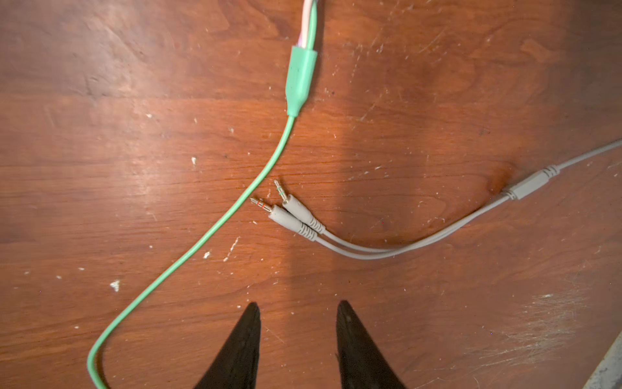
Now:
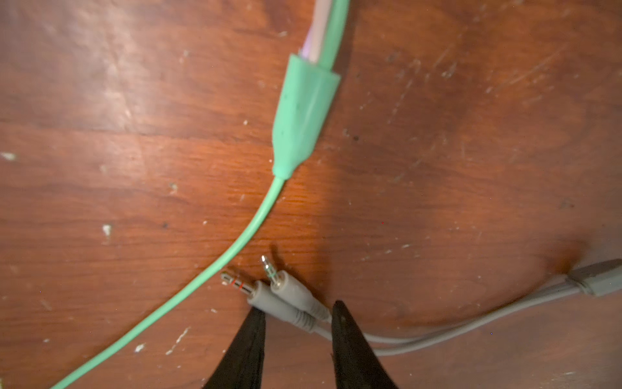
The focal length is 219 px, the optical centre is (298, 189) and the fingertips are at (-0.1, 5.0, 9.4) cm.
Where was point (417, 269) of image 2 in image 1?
[389, 187]
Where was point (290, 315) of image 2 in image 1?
[297, 227]
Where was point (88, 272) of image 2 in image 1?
[181, 191]
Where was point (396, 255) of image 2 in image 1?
[371, 175]
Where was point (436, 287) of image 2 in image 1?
[406, 202]
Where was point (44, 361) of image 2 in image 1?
[147, 265]
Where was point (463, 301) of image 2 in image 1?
[430, 215]
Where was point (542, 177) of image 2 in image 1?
[459, 112]
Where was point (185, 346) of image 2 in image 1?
[236, 254]
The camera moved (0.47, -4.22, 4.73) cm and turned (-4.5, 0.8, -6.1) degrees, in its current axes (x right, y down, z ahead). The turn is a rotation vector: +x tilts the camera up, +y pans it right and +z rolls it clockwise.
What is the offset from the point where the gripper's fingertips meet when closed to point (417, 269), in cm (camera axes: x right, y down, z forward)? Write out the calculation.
In image 1: (389, 187)
Lens distortion: small
With the camera's turn undone = (389, 187) rotated by (4.5, -0.8, 6.1) degrees = (386, 179)
Shift in y = 179 − 269 = -90 px
Pixels from centre = 179 − 189 = -10 px
Depth = (focal length × move down − pixels from centre × move ahead) / shift = (219 × (-4.22) − (-10) × 4.73) / (-90) = (-924.18 − (-47.3)) / (-90) = -876.88 / (-90) = 9.7 cm
Right of the camera ≈ 5.3 cm
Down from the camera ≈ 3.4 cm
Offset = (right, down, depth) − fingertips = (5.3, 3.4, 9.7) − (-0.1, 5.0, 9.4) = (5.4, -1.6, 0.3) cm
Between the fingers? no
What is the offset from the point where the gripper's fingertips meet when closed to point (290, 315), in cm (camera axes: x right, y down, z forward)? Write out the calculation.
In image 1: (297, 227)
Lens distortion: small
With the camera's turn undone = (297, 227) rotated by (4.5, -0.8, 6.1) degrees = (291, 209)
Shift in y = 209 − 315 = -106 px
Pixels from centre = 209 − 189 = 20 px
Depth = (focal length × move down − pixels from centre × move ahead) / shift = (219 × (-4.22) − 20 × 4.73) / (-106) = (-924.18 − 94.6) / (-106) = -1018.78 / (-106) = 9.6 cm
Right of the camera ≈ -0.3 cm
Down from the camera ≈ 5.2 cm
Offset = (right, down, depth) − fingertips = (-0.3, 5.2, 9.6) − (-0.1, 5.0, 9.4) = (-0.2, 0.2, 0.2) cm
Between the fingers? yes
